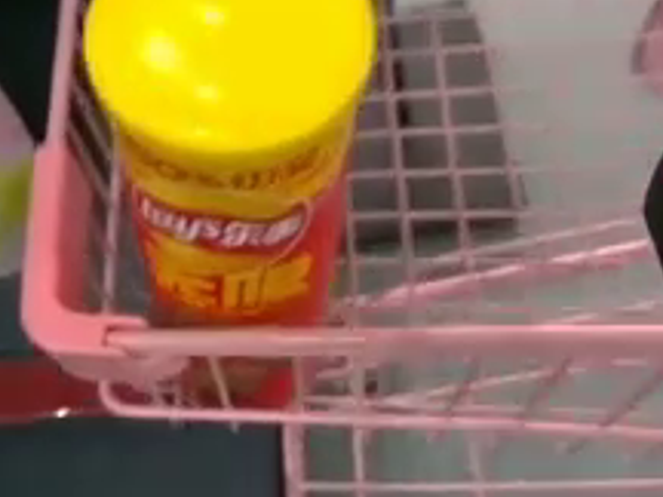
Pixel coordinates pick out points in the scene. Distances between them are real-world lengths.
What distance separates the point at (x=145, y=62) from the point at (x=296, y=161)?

Just about 0.043 m.

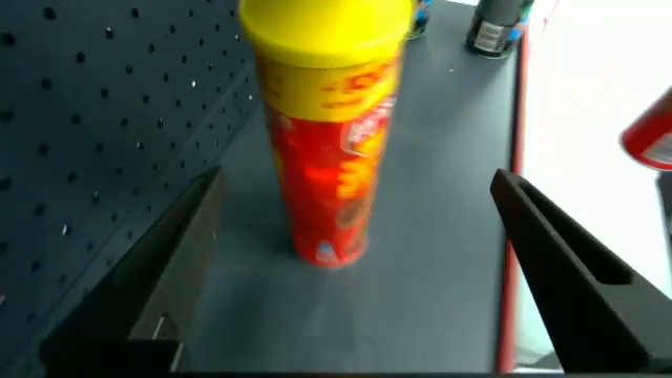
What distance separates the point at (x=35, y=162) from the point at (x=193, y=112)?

Just about 0.139 m.

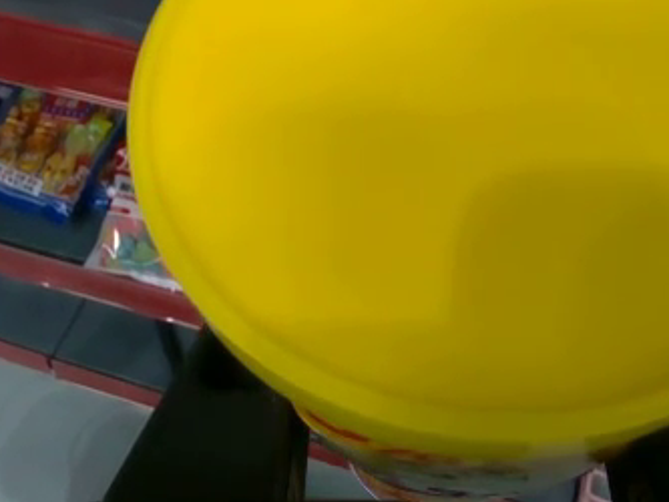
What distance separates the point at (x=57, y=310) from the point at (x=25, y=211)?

Just about 0.442 m.

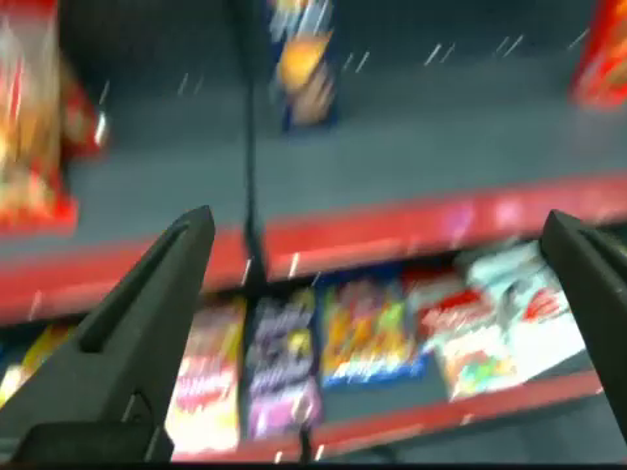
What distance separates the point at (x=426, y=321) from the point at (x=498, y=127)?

Just about 0.376 m.

